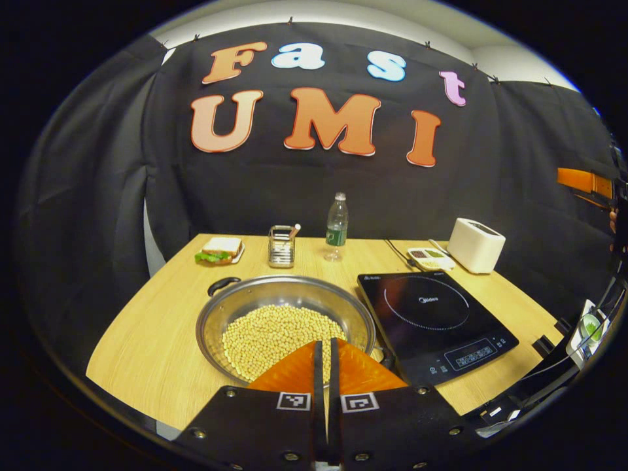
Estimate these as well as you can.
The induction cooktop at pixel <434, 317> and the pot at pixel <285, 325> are 287 millimeters apart.
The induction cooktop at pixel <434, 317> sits 331 millimeters from the camera.
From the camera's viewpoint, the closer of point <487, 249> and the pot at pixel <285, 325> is the pot at pixel <285, 325>.
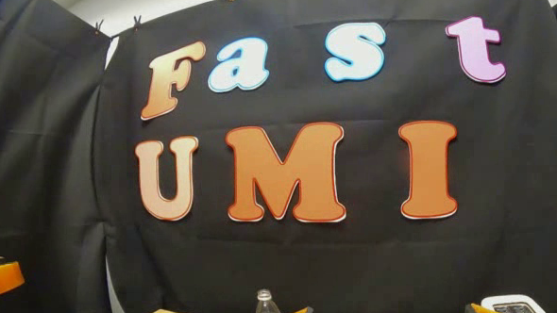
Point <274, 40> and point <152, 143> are 579 millimeters apart.
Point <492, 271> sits 641 millimeters from the camera.
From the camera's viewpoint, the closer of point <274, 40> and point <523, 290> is point <523, 290>.
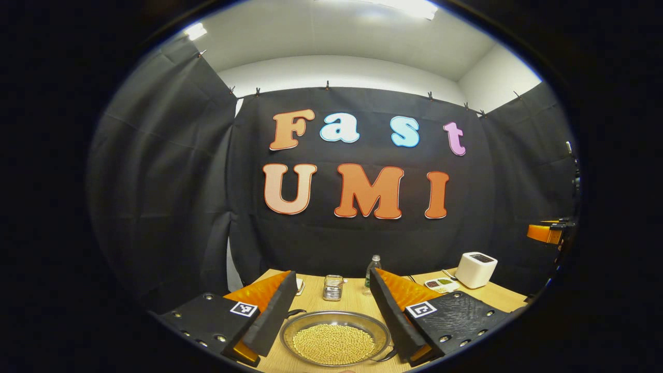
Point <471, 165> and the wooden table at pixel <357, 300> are 1080 millimeters apart.
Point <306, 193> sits 882 millimeters from the camera.
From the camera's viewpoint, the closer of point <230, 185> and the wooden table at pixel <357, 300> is the wooden table at pixel <357, 300>.
